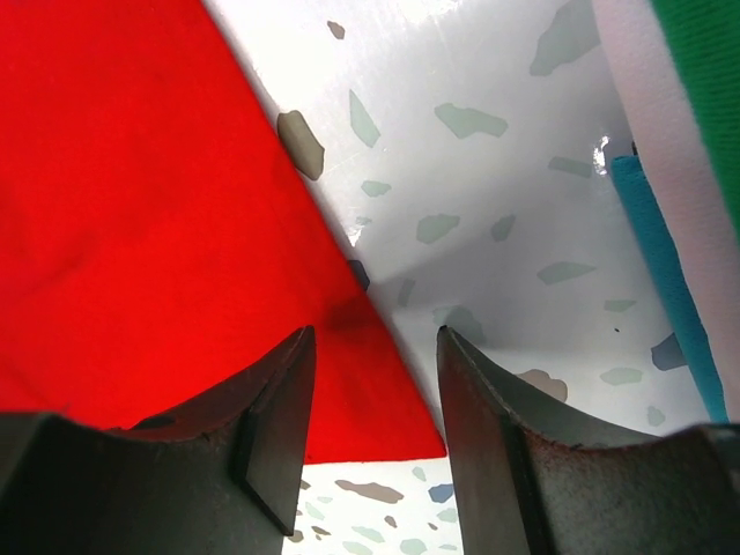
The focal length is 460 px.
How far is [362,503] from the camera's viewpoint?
0.210 metres

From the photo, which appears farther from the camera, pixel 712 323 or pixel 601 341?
pixel 601 341

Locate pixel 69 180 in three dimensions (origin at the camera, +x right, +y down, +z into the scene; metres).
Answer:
(-0.111, -0.037, 0.162)

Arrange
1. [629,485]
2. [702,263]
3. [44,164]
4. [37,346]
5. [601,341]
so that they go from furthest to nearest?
[37,346], [44,164], [601,341], [702,263], [629,485]

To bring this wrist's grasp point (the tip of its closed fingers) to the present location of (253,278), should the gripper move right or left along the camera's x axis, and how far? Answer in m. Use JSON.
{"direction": "left", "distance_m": 0.043}

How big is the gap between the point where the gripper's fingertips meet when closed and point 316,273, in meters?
0.030

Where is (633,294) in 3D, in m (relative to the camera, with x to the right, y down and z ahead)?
(0.071, 0.003, 0.127)

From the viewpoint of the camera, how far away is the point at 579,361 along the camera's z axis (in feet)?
0.466

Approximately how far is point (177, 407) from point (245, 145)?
84 mm

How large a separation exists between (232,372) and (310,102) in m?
0.116

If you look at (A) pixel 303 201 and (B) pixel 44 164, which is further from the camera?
(B) pixel 44 164

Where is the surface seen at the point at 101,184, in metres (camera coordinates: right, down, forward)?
(-0.098, -0.035, 0.159)

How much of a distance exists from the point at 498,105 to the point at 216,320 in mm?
127

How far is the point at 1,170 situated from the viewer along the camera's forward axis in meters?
0.168

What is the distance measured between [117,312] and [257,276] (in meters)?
0.075

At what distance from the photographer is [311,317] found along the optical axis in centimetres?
16.3

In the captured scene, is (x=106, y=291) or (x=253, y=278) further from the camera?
(x=106, y=291)

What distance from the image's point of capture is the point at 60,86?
0.144m

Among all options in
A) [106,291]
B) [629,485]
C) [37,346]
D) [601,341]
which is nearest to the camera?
[629,485]

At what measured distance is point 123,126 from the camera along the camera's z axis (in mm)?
145

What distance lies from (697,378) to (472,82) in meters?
0.100

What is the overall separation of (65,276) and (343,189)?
0.134 meters

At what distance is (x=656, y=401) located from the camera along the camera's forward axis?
5.57 inches

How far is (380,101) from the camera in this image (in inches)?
4.74

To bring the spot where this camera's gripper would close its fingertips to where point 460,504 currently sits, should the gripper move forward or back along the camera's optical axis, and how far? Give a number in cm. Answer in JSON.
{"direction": "back", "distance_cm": 4.0}

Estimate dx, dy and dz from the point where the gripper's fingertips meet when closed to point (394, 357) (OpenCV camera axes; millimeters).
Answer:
(7, 8, 12)

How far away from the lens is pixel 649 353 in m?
0.134
